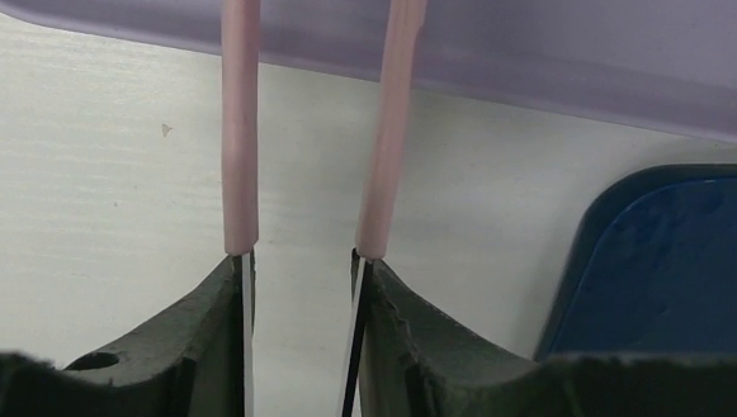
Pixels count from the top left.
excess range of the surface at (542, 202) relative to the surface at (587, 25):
3.2 cm
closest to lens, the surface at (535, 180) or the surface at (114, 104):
The surface at (114, 104)
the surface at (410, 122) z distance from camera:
15.7 cm
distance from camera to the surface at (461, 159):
16.6 cm
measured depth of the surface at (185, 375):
6.4 cm
